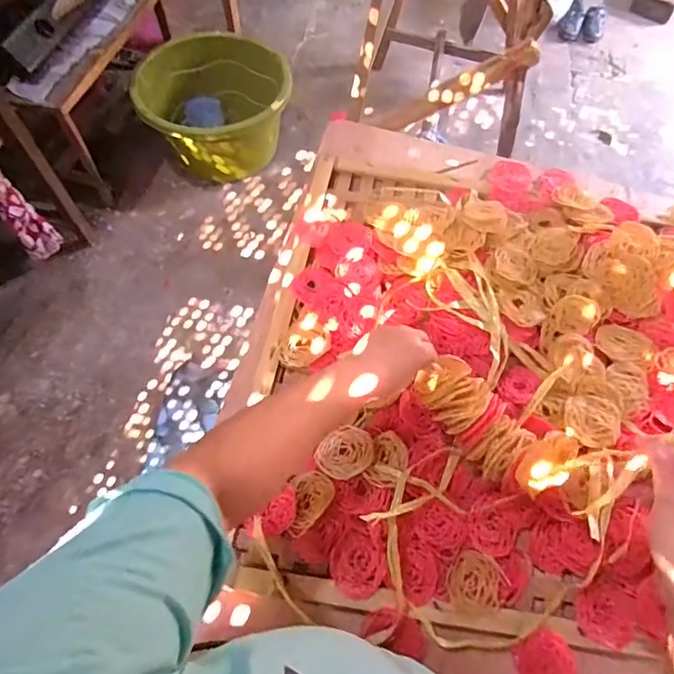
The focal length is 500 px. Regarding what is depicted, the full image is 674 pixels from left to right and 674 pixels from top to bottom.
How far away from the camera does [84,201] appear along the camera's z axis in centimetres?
164.3

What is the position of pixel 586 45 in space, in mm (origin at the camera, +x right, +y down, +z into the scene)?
(1167, -1365, 2232)

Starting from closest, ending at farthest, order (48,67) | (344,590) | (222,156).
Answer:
(344,590), (48,67), (222,156)

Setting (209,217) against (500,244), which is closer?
(500,244)

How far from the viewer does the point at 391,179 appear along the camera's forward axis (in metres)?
0.794

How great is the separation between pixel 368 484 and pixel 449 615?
0.155m

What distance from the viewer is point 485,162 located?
831 millimetres

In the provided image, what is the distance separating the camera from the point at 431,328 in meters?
0.657

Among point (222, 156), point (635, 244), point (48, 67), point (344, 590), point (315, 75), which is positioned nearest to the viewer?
point (344, 590)

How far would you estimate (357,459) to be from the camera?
58.3cm

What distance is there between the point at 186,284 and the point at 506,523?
51.24 inches

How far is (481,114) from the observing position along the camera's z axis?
6.642 feet

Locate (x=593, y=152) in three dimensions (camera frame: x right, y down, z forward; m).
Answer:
(1.027, -0.738, 1.927)

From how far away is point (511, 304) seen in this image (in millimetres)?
665

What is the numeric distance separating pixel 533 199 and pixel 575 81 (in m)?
1.805

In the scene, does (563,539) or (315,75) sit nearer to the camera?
(563,539)

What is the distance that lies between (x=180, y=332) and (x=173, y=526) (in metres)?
1.281

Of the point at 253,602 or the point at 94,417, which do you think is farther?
the point at 94,417

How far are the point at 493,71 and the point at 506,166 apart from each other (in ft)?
1.485

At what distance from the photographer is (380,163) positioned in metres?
0.809

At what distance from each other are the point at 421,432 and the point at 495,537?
13.9 cm

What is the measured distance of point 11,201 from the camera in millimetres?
1324

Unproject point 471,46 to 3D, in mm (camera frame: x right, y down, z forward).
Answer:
(550, -1184, 1967)
